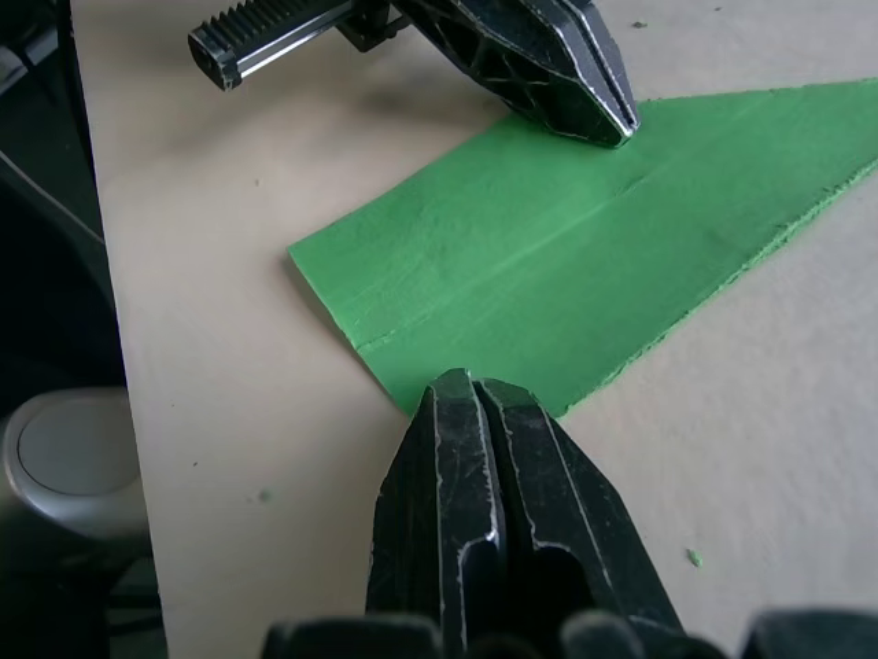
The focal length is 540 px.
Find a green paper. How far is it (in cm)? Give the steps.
Position in the image: (535, 257)
Edge pixels: (368, 365), (839, 83)
Apparent size = √((839 − 368)² + (365 − 83)²) = 549 px
True size ≈ 13.1 cm
Depth = focal length × true size ÷ apparent size = 540 × 13.1 ÷ 549 = 12.9 cm
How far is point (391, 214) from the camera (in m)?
0.138
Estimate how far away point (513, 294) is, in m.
0.120
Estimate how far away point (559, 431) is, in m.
0.074
